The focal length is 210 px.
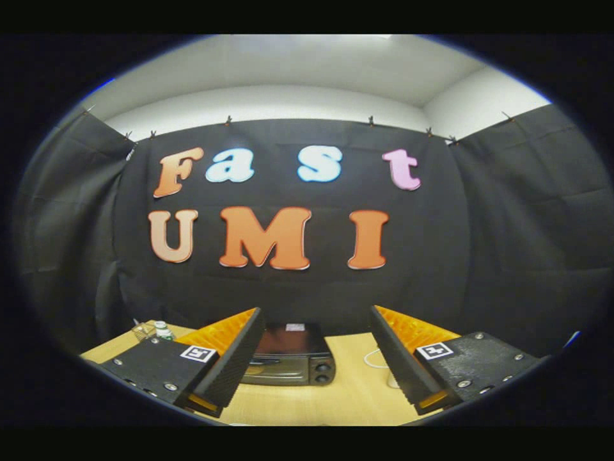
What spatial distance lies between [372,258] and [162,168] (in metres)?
1.147

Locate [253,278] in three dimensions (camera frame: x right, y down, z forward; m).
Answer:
(-0.214, 0.218, 0.796)

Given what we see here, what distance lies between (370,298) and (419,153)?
0.832m

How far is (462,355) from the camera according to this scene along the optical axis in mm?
55

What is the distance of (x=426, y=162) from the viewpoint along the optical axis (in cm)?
88.6

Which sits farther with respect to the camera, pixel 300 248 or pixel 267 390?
pixel 300 248

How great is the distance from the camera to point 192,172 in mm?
853

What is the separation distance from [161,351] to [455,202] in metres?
1.159

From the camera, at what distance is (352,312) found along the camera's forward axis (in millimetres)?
785

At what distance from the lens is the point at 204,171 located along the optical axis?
853mm

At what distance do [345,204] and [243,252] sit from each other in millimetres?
465

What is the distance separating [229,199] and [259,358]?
0.693 metres

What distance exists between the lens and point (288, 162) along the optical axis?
853mm

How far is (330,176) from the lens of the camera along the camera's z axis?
845 mm

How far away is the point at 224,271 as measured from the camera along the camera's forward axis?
799 millimetres

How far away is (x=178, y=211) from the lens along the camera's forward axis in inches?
32.72

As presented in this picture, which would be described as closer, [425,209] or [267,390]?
[267,390]

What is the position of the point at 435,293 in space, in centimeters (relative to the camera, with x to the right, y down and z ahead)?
(59.2, 33.0, 79.9)

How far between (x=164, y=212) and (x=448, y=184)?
4.606 ft

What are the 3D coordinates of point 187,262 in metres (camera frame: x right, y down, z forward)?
(-0.527, 0.155, 0.802)
